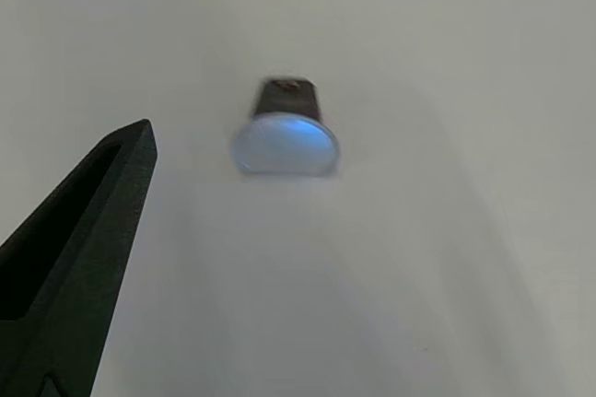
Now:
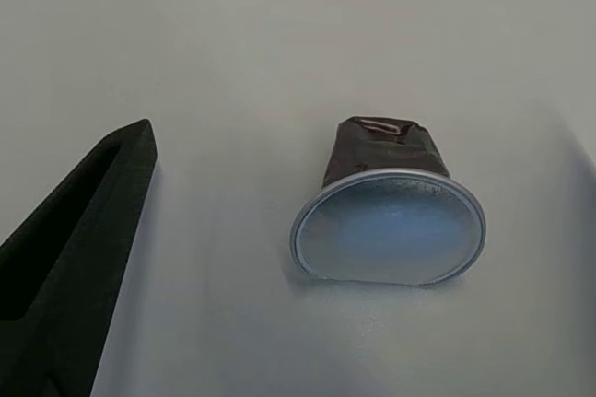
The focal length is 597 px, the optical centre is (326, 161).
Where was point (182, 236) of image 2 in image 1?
[194, 141]
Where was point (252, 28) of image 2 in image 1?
[234, 4]
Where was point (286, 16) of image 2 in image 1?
out of view
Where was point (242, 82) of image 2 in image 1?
[228, 42]
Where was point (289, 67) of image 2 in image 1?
[258, 32]
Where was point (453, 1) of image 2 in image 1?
out of view
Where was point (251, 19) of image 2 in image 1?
out of view
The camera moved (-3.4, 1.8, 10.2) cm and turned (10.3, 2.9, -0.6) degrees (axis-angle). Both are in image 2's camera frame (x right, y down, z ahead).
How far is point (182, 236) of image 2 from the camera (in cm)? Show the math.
Same point in image 1: (194, 141)
Lens distortion: small
Corrected for the turn = (194, 141) rotated by (-10.3, -2.9, 0.6) degrees = (160, 248)
Parallax in x = 160 − 182 = -22 px
Pixels from centre = 160 − 326 = -166 px
Depth = (focal length × move right − pixels from centre × move ahead) / parallax = (597 × (-3.4) − (-166) × 10.2) / (-22) = (-2029.8 − (-1693.2)) / (-22) = -336.6 / (-22) = 15.3 cm
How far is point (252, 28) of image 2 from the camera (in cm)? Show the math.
Same point in image 1: (234, 4)
Lens distortion: small
Corrected for the turn = (234, 4) rotated by (-10.3, -2.9, 0.6) degrees = (207, 113)
Parallax in y = 113 − 28 = 85 px
Pixels from centre = 113 − 161 = -48 px
Depth = (focal length × move down − pixels from centre × move ahead) / parallax = (597 × 1.8 − (-48) × 10.2) / 85 = (1074.6 − (-489.6)) / 85 = 1564.2 / 85 = 18.4 cm
